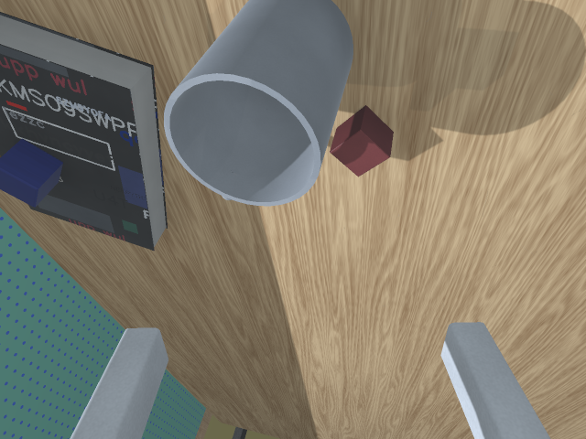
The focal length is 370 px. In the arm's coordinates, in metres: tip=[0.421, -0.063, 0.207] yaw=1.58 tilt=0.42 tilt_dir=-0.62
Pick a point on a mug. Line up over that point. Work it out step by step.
Mug: at (249, 122)
Where the gripper would land: (368, 71)
Offset right in the picture ~ -0.068 m
Offset up in the picture ~ -0.019 m
Picture right, in the arm's axes = (cos(yaw), sin(yaw)) = (cos(1.58), sin(1.58)) = (-0.009, 1.000)
Picture up, in the arm's axes = (-sin(yaw), cos(yaw)) = (-1.000, -0.009)
Move = offset right * picture right + offset up * picture up = -0.068 * (-0.009, 1.000) + (-0.019) * (-1.000, -0.009) = (0.020, -0.068) m
New position = tip + move = (0.421, -0.063) + (0.020, -0.068) = (0.441, -0.131) m
Distance to move = sqrt(0.020**2 + (-0.068)**2) = 0.071 m
Lined up already (within 0.02 m)? 0.071 >= 0.02, so no
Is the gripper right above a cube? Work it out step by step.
Cube: at (362, 142)
Where the gripper would land: (368, 71)
Offset right in the picture ~ 0.004 m
Offset up in the picture ~ -0.033 m
Picture right, in the arm's axes = (cos(yaw), sin(yaw)) = (cos(1.58), sin(1.58)) = (-0.009, 1.000)
Picture up, in the arm's axes = (-sin(yaw), cos(yaw)) = (-1.000, -0.009)
Move = offset right * picture right + offset up * picture up = 0.004 * (-0.009, 1.000) + (-0.033) * (-1.000, -0.009) = (0.033, 0.004) m
New position = tip + move = (0.421, -0.063) + (0.033, 0.004) = (0.454, -0.059) m
Distance to move = sqrt(0.033**2 + 0.004**2) = 0.033 m
Lined up (within 0.02 m)? 0.033 >= 0.02, so no
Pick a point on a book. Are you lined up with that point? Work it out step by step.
Book: at (86, 128)
Where the gripper would land: (368, 71)
Offset right in the picture ~ -0.209 m
Offset up in the picture ~ -0.050 m
Picture right, in the arm's axes = (cos(yaw), sin(yaw)) = (cos(1.58), sin(1.58)) = (-0.009, 1.000)
Picture up, in the arm's axes = (-sin(yaw), cos(yaw)) = (-1.000, -0.009)
Move = offset right * picture right + offset up * picture up = -0.209 * (-0.009, 1.000) + (-0.050) * (-1.000, -0.009) = (0.052, -0.209) m
New position = tip + move = (0.421, -0.063) + (0.052, -0.209) = (0.473, -0.272) m
Distance to move = sqrt(0.052**2 + (-0.209)**2) = 0.215 m
Lined up (within 0.02 m)? 0.215 >= 0.02, so no
